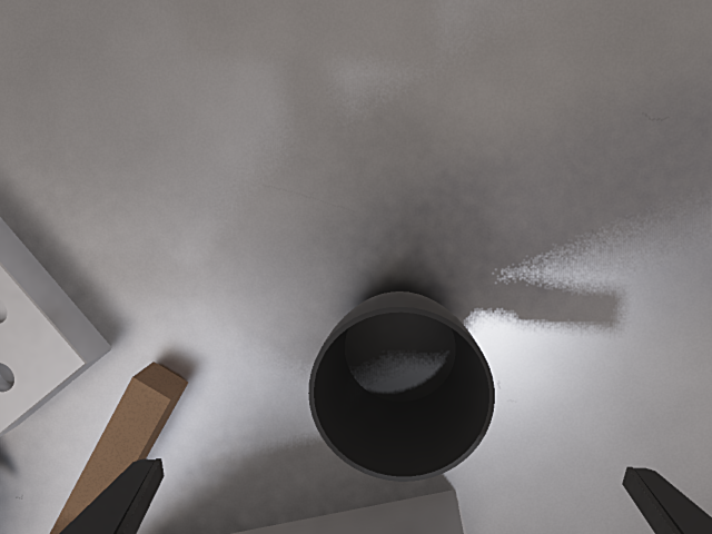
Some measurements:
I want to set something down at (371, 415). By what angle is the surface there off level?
80 deg

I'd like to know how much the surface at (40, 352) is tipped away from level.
0 deg

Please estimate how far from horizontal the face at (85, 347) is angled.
90 deg

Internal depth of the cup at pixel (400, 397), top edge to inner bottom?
37 mm

